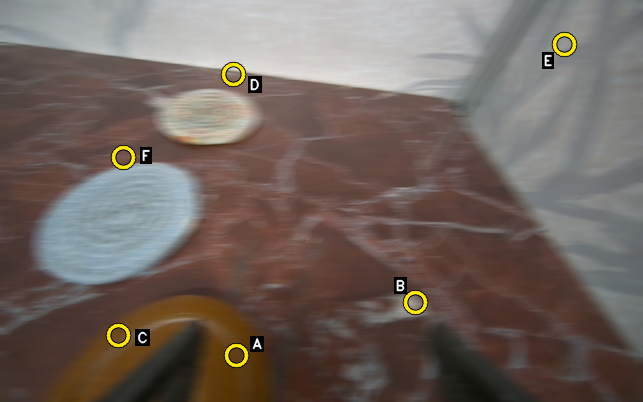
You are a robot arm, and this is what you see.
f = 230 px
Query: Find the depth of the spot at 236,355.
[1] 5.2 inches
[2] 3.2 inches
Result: 1
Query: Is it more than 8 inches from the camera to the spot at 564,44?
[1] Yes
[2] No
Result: 1
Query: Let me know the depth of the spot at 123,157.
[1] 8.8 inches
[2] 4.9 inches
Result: 1
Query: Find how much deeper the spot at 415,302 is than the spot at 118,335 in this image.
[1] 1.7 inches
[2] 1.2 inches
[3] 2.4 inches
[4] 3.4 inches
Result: 1
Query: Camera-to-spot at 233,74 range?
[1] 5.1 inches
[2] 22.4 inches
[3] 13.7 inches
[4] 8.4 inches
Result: 3
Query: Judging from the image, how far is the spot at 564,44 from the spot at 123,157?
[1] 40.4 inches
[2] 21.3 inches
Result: 2
